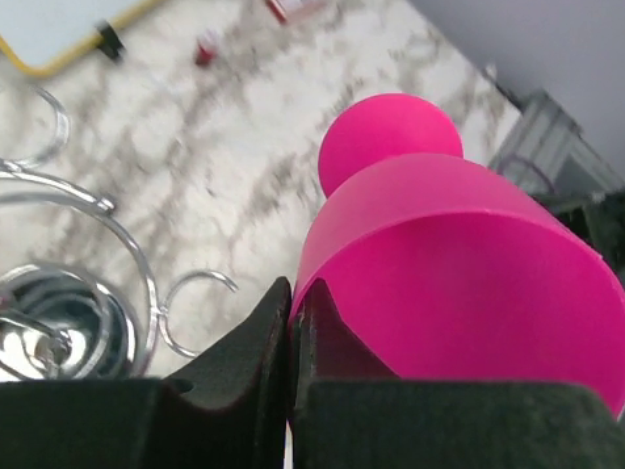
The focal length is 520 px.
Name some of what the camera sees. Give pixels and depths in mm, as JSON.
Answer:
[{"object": "pink bowl", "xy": [462, 256], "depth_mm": 173}, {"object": "chrome rack", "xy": [134, 251], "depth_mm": 510}]

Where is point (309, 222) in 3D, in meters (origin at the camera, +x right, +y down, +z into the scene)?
(-0.004, -0.013, 0.583)

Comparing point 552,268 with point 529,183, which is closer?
point 552,268

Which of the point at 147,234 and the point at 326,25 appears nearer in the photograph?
the point at 147,234

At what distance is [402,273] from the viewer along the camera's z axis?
178 mm

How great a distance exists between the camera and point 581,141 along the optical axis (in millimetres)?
765

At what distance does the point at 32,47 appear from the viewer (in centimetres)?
47.5

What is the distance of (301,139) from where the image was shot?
60.1 cm

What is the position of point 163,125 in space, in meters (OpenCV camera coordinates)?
(-0.158, -0.116, 0.547)

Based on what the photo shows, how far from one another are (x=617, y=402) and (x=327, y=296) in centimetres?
7.5

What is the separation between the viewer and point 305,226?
22.85 inches

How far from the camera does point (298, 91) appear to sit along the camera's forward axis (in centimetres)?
61.4

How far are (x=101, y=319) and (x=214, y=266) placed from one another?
0.120 meters

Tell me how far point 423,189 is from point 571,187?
0.718 metres

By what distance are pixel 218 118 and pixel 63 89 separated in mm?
157

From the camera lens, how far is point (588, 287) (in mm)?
134

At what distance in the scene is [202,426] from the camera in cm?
4.3

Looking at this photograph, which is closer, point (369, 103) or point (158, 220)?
point (369, 103)
